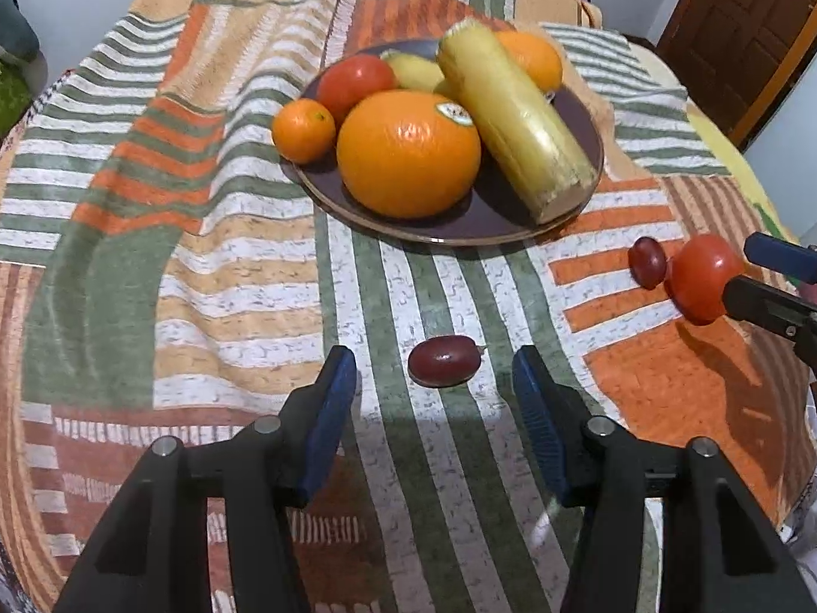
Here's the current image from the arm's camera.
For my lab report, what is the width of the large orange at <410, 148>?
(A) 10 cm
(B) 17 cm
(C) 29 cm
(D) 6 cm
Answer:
(D)
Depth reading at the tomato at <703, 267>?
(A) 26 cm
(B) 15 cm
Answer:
(B)
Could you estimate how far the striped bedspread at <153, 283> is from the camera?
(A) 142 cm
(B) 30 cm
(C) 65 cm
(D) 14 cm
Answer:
(D)
